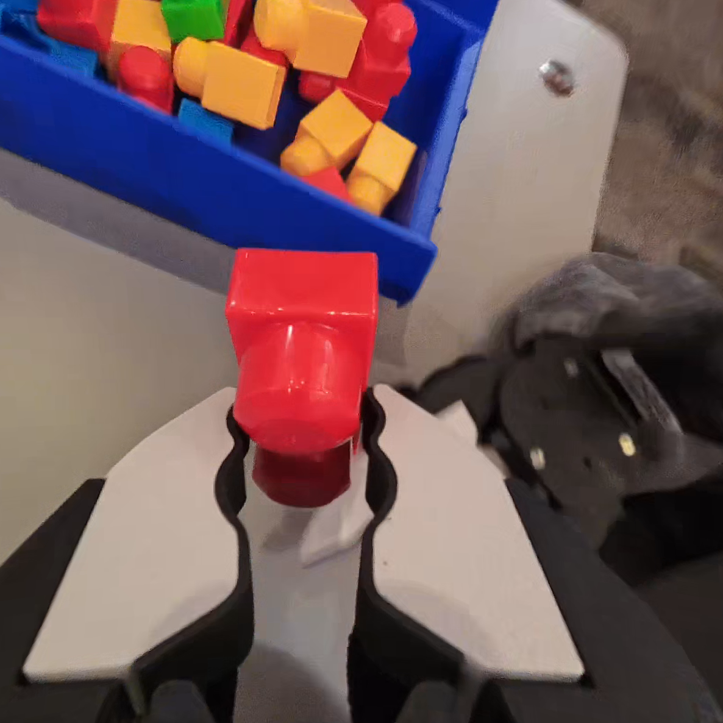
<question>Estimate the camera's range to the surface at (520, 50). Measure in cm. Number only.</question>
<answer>46.4</answer>
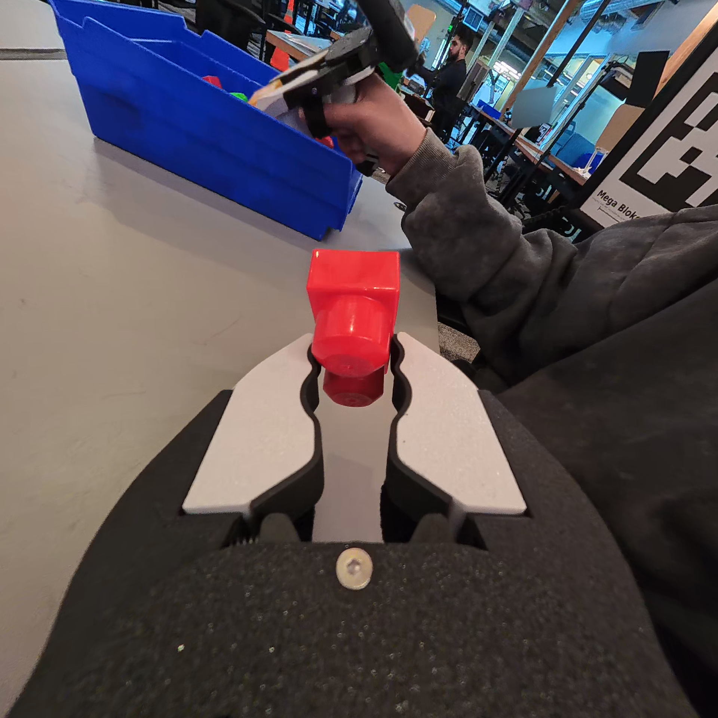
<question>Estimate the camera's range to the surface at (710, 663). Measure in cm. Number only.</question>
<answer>19.4</answer>
